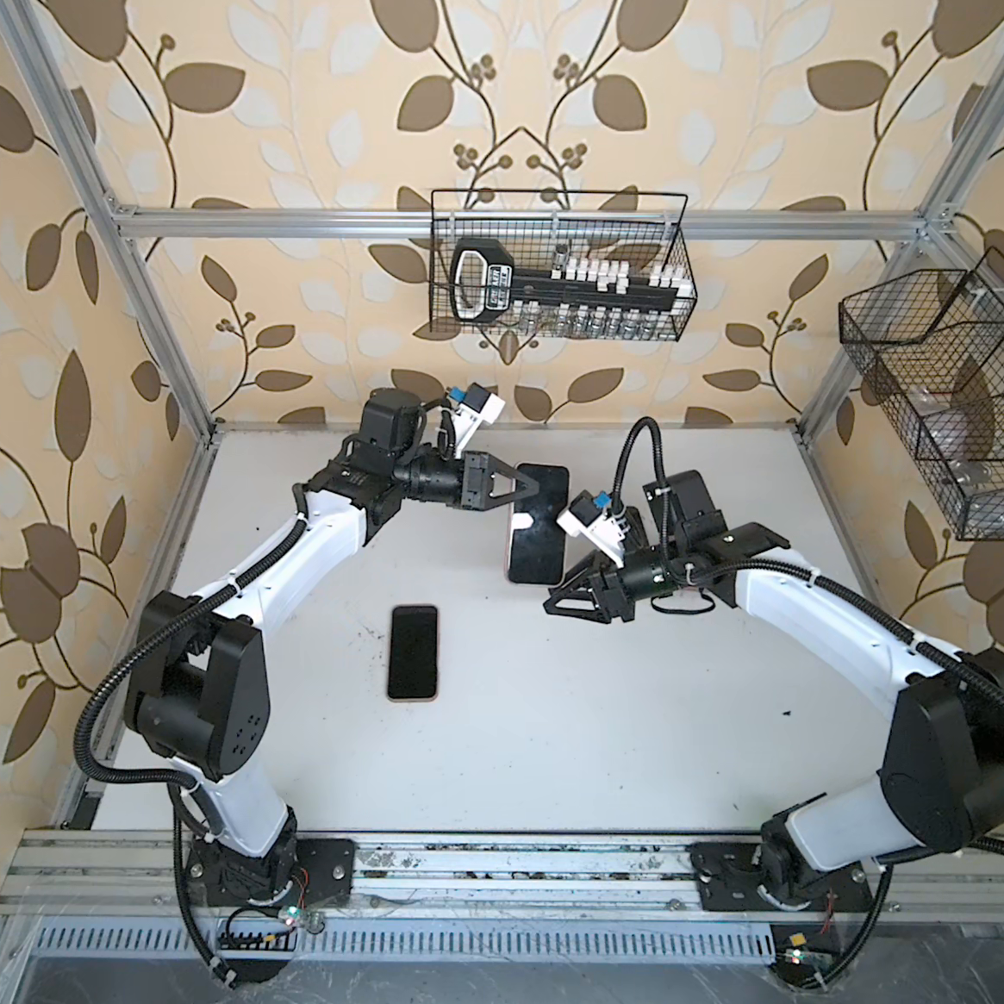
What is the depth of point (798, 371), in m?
1.16
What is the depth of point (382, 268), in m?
1.01
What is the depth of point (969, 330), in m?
0.83
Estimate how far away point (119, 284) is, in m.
0.99
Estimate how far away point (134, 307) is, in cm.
102.8
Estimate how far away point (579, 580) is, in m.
0.73
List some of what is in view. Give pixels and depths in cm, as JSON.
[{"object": "socket set on black rail", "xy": [564, 299], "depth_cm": 87.8}]
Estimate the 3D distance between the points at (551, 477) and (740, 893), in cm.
53.0
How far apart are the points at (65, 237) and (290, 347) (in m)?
0.36
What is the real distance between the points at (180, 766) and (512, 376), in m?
0.85
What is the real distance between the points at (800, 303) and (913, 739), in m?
0.81
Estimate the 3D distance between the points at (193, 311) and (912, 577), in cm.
122.9
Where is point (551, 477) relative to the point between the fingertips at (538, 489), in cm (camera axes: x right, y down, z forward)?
1.6, -1.3, 0.6
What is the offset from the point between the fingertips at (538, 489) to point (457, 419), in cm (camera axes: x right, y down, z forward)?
-9.6, -8.2, -1.4
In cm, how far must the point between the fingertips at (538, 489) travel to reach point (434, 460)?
13.1
